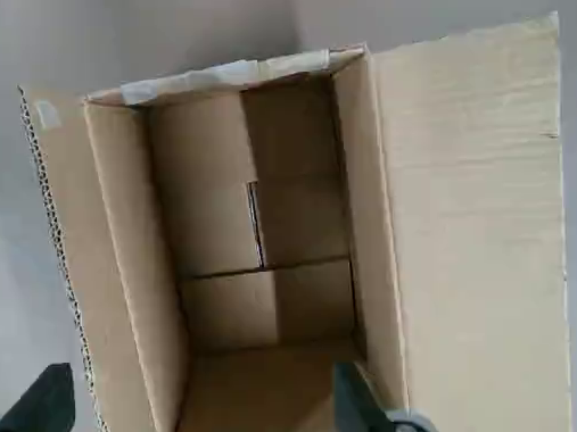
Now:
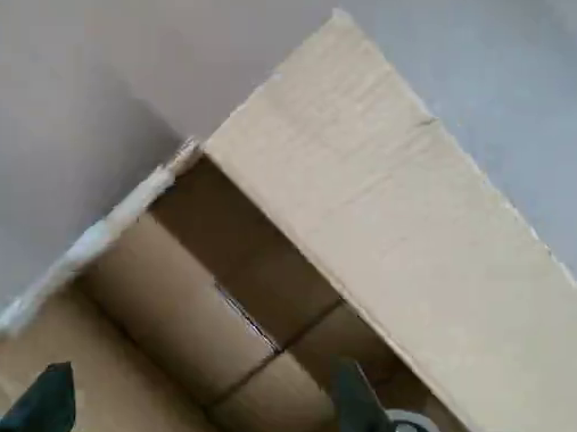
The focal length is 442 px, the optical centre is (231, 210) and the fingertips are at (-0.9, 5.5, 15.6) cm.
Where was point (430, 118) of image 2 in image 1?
[556, 135]
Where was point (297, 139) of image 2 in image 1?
[452, 93]
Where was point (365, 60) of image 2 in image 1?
[544, 65]
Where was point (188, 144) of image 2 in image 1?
[358, 47]
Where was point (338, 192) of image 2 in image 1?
[448, 152]
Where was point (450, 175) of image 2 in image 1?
[537, 186]
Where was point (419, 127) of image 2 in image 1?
[542, 137]
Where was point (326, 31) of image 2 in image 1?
[533, 24]
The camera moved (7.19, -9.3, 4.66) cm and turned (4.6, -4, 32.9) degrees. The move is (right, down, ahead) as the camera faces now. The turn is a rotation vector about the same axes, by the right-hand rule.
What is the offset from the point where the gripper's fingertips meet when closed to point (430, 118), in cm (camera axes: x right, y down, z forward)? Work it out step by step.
Same point in image 1: (556, 135)
Lens distortion: small
With the camera's turn undone = (556, 135) rotated by (-4.6, 4, -32.9) degrees = (508, -10)
Parallax in y = -10 - 118 = -128 px
Pixels from centre = -10 - 210 = -220 px
Depth = (focal length * move down - pixels from centre * move ahead) / parallax = (442 * (-9.3) - (-220) * 4.66) / (-128) = (-4110.6 - (-1025.2)) / (-128) = -3085.4 / (-128) = 24.1 cm
Right of the camera ~ 11.0 cm
Down from the camera ~ -5.0 cm
From the fingertips = (right, down, depth) - fingertips = (11.0, -5.0, 24.1) - (-0.9, 5.5, 15.6) = (11.9, -10.5, 8.5) cm
Between the fingers? no
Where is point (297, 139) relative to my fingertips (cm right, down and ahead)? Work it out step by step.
Same point in image 1: (452, 93)
Lens distortion: small
With the camera's turn undone = (452, 93) rotated by (-4.6, 4, -32.9) degrees = (392, 16)
Parallax in y = 16 - 139 = -123 px
Pixels from centre = 16 - 210 = -194 px
Depth = (focal length * move down - pixels from centre * move ahead) / parallax = (442 * (-9.3) - (-194) * 4.66) / (-123) = (-4110.6 - (-904.04)) / (-123) = -3206.56 / (-123) = 26.1 cm
Right of the camera = (x - centre x) * depth / focal length = (297 - 231) * 26.1 / 442 = 3.9 cm
Down from the camera = (y - centre y) * depth / focal length = (139 - 210) * 26.1 / 442 = -4.2 cm
From the fingertips = (right, down, depth) - fingertips = (3.9, -4.2, 26.1) - (-0.9, 5.5, 15.6) = (4.8, -9.7, 10.5) cm
Between the fingers? no
